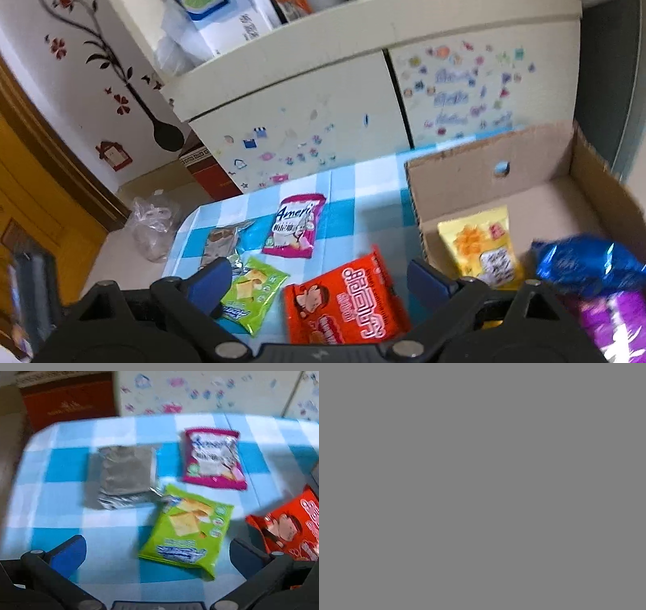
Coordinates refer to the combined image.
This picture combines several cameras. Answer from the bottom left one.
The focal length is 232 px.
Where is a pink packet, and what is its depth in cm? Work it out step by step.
Position in the image: (211, 457)
Endpoints: (183, 458), (239, 458)
Size in the image = 239 - 183 = 56 px
Actual size: about 6.5 cm
Distance from the camera = focal length * actual size / size in the image = 232 * 6.5 / 56 = 26.9 cm
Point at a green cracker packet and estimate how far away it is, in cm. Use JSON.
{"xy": [187, 529], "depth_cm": 20.3}
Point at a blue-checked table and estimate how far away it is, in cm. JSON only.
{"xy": [55, 470], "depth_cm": 25.2}
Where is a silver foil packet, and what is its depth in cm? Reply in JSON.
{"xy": [123, 476], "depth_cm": 21.7}
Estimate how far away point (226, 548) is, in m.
0.206
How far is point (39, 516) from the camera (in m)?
0.217
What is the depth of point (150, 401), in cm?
29.5
